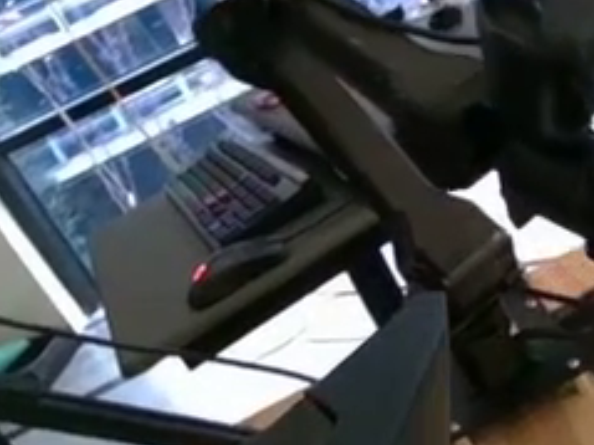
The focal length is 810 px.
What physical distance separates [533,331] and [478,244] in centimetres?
10.2

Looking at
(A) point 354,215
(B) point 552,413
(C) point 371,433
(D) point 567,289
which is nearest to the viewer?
(C) point 371,433

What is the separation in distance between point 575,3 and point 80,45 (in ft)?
11.26

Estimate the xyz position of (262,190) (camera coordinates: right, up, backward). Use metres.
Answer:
(-0.042, 0.045, -1.143)

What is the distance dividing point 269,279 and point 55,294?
296.6cm

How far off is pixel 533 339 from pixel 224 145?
0.91 meters

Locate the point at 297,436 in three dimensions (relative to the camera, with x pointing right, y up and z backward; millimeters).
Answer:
(0, -17, -68)

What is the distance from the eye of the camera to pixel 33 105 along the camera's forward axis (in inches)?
144.33

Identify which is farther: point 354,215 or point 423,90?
point 354,215

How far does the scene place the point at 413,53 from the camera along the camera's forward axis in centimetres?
50.3

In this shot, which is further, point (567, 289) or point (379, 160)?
point (567, 289)

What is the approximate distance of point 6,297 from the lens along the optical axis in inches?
145.49

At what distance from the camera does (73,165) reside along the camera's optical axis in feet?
12.31

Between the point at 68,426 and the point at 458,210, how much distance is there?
31.8 centimetres

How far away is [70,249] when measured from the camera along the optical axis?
3.83m

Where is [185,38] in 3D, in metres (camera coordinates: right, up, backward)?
(-0.459, 0.792, -3.589)

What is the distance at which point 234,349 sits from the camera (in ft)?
3.16

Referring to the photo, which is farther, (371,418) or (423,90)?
(423,90)

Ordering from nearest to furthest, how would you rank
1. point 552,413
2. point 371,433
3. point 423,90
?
point 371,433, point 423,90, point 552,413

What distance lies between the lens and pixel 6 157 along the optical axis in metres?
3.72

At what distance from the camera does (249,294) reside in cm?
95.2

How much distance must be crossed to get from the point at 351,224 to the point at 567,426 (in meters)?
0.43

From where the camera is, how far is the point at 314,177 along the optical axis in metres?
1.09
